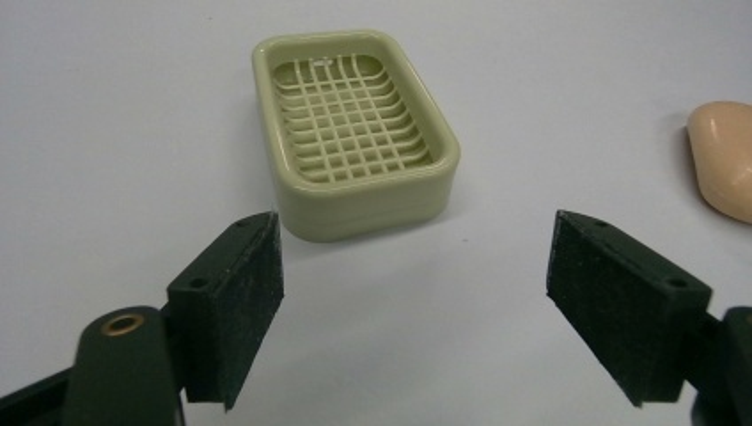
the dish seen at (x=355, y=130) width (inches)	3.3
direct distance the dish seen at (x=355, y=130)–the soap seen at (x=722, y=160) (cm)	19.9
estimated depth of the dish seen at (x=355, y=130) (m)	0.204
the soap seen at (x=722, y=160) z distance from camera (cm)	20.7
